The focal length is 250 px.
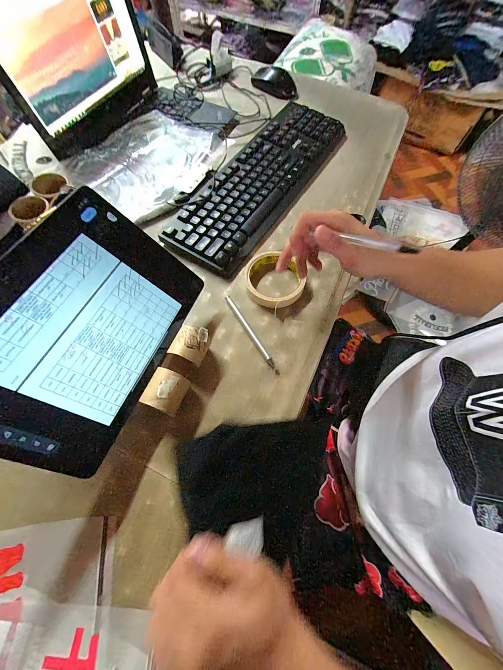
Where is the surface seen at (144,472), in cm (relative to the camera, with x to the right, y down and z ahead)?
(-11.9, 15.3, 27.7)

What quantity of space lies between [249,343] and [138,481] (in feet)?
0.668

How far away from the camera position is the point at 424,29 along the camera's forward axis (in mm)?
1593

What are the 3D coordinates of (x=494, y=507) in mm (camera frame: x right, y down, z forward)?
(192, 137, 197)

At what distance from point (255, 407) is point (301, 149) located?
19.21 inches

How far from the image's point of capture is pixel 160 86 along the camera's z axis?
0.590m

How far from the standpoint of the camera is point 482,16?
5.151 feet

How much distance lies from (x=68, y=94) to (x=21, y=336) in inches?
20.09

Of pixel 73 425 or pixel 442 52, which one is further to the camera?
pixel 442 52

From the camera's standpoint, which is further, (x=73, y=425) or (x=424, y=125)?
(x=424, y=125)

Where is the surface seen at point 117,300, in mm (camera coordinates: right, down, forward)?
(-145, -37, 269)

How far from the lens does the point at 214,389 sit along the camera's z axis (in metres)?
0.318

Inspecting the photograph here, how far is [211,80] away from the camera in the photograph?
60.3cm

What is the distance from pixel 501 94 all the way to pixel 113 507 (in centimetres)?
272.8

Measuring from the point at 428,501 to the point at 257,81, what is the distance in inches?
34.38

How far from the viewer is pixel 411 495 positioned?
0.304 meters

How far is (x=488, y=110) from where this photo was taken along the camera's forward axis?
1.647 meters

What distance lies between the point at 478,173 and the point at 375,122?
5.668ft

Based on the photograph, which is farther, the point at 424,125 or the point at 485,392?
the point at 424,125

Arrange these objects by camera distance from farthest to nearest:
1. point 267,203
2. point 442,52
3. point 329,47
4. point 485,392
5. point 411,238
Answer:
1. point 442,52
2. point 411,238
3. point 329,47
4. point 267,203
5. point 485,392

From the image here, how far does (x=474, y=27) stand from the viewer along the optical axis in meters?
1.619

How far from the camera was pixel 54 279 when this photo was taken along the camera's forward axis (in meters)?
0.236

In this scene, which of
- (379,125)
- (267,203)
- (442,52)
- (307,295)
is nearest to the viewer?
(307,295)
